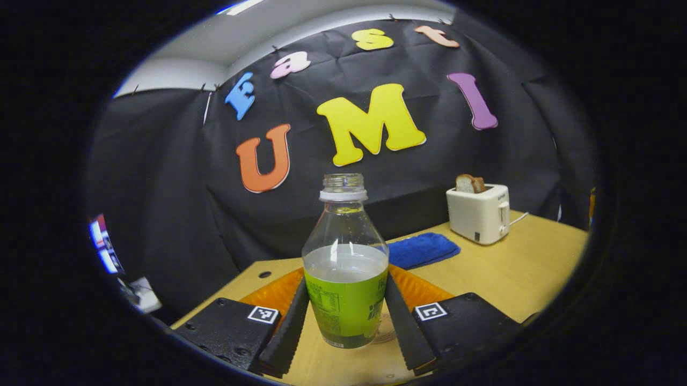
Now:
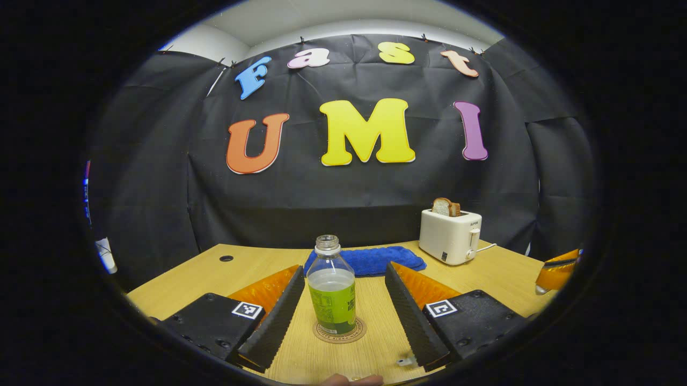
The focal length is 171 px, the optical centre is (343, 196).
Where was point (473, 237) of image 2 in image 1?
[503, 212]
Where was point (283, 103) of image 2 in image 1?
[280, 114]
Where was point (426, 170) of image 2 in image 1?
[440, 149]
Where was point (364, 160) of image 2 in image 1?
[375, 152]
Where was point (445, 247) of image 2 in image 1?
[476, 227]
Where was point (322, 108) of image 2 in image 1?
[319, 110]
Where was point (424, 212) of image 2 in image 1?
[448, 193]
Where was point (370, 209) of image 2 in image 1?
[394, 200]
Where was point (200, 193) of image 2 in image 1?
[226, 217]
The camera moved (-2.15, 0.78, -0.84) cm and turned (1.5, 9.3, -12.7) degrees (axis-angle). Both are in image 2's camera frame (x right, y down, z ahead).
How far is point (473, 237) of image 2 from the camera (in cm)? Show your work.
Same point in image 1: (503, 212)
Lens distortion: too large to triangulate
Depth ~ 33.4 cm
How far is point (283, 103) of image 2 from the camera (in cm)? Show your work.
Same point in image 1: (280, 114)
Lens distortion: too large to triangulate
Depth ~ 59.3 cm
